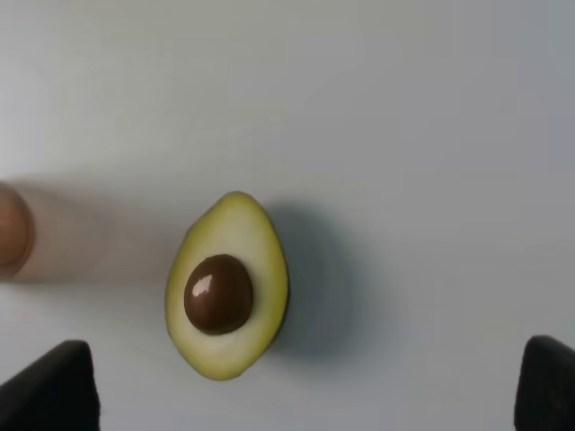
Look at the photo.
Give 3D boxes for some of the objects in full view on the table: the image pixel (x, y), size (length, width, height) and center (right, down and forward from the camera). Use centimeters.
- halved avocado: [226, 294], [8.3, 6.6, 4.9], [-2.9, 3.5, 28.5] cm

